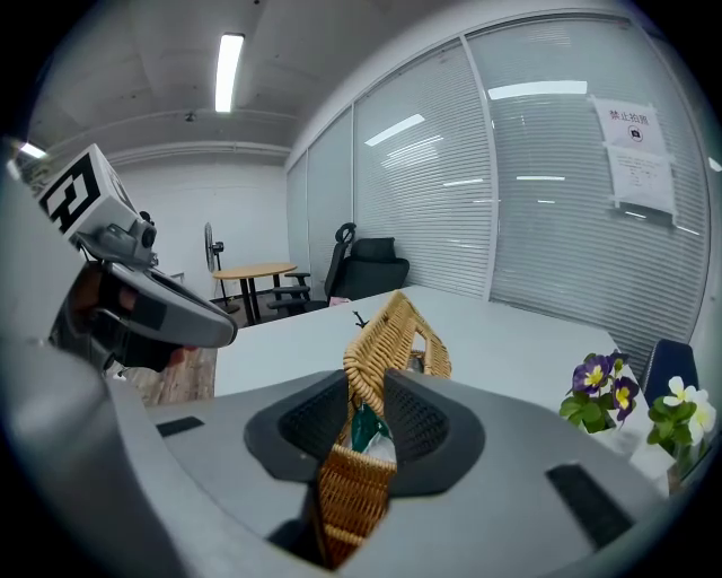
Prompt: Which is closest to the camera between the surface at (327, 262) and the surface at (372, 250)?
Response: surface at (372, 250)

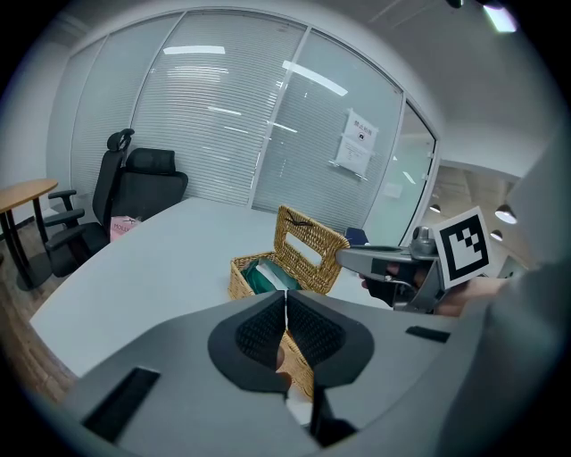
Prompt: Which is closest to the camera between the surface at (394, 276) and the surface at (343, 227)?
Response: surface at (394, 276)

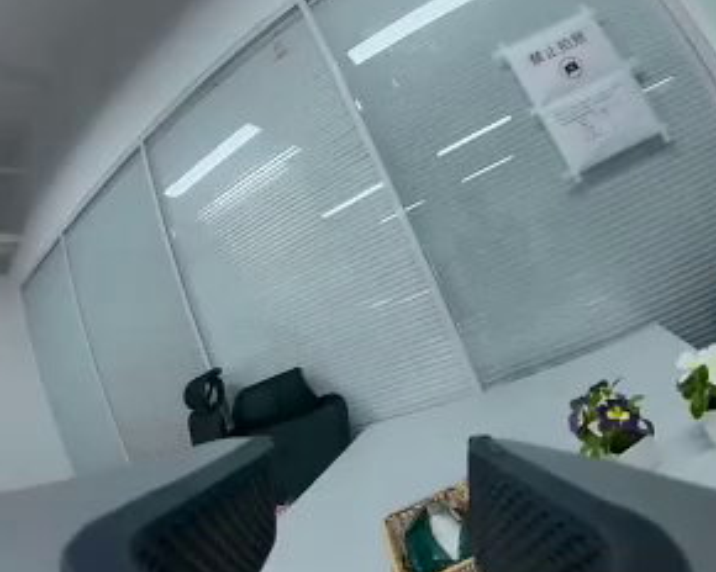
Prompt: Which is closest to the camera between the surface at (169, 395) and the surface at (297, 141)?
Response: surface at (297, 141)

